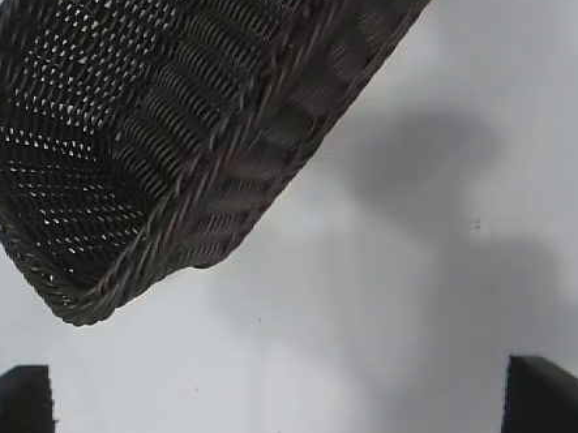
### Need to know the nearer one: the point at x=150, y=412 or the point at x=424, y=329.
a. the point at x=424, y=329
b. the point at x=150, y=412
a. the point at x=424, y=329

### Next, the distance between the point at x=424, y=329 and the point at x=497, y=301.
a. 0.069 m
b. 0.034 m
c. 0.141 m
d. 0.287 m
b. 0.034 m

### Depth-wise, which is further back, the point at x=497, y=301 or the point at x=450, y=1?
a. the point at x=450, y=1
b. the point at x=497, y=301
a. the point at x=450, y=1

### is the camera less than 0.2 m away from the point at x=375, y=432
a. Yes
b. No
b. No

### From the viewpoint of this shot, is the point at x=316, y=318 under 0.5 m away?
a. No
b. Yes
b. Yes

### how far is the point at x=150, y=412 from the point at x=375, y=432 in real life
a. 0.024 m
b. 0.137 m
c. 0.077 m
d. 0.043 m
b. 0.137 m

